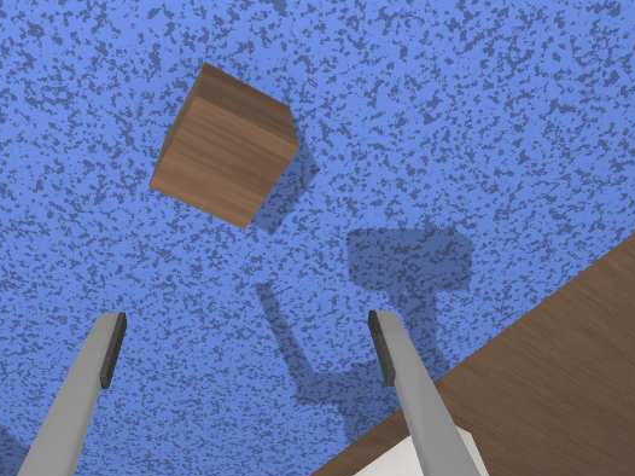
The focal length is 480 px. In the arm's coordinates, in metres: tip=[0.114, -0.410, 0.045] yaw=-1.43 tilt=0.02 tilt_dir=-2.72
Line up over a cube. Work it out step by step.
Cube: pixel (225, 147)
Going straight down, the gripper lands at: (245, 170)
Error right in the picture ~ -0.009 m
Error up in the picture ~ 0.010 m
Picture right, in the arm's axes = (cos(yaw), sin(yaw)) = (cos(-1.43), sin(-1.43)) = (0.140, -0.990)
Picture up, in the arm's axes = (-sin(yaw), cos(yaw)) = (0.990, 0.140)
Move = error right * picture right + error up * picture up = -0.009 * (0.140, -0.990) + 0.010 * (0.990, 0.140) = (0.009, 0.010) m
Target = tip + move = (0.114, -0.410) + (0.009, 0.010) = (0.123, -0.400) m
Length of the move = sqrt(0.009**2 + 0.010**2) = 0.013 m
Already lined up (within 0.02 m)? 0.013 < 0.02, so yes
